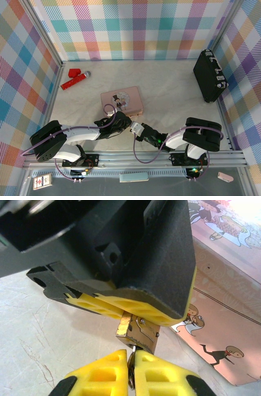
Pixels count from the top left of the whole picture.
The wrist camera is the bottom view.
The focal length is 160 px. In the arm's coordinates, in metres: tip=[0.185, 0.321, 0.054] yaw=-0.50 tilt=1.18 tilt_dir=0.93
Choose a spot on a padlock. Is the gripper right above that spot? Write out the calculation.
Padlock: at (137, 331)
Spot straight below the gripper: (131, 359)
Gap right in the image ≈ -0.002 m
Gap up in the image ≈ 0.007 m
Image right, in the arm's axes = (cos(yaw), sin(yaw)) = (cos(-0.50), sin(-0.50)) = (0.878, -0.479)
Image up, in the arm's axes = (-sin(yaw), cos(yaw)) = (0.479, 0.878)
Move = gap right × image right + gap up × image up = -0.002 × (0.878, -0.479) + 0.007 × (0.479, 0.878) = (0.002, 0.007) m
Target = tip + move = (0.185, 0.321) + (0.002, 0.007) = (0.187, 0.328) m
Length of the move = √(0.002² + 0.007²) = 0.007 m
Lined up (within 0.02 m)? 0.007 < 0.02, so yes
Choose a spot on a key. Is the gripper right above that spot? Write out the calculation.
Key: at (131, 367)
Spot straight below the gripper: (131, 359)
Gap right in the image ≈ -0.004 m
Gap up in the image ≈ -0.009 m
Image right, in the arm's axes = (cos(yaw), sin(yaw)) = (cos(-0.50), sin(-0.50)) = (0.878, -0.479)
Image up, in the arm's axes = (-sin(yaw), cos(yaw)) = (0.479, 0.878)
Move = gap right × image right + gap up × image up = -0.004 × (0.878, -0.479) + (-0.009) × (0.479, 0.878) = (-0.008, -0.006) m
Target = tip + move = (0.185, 0.321) + (-0.008, -0.006) = (0.177, 0.315) m
Length of the move = √((-0.008)² + (-0.006)²) = 0.010 m
Lined up (within 0.02 m)? 0.010 < 0.02, so yes
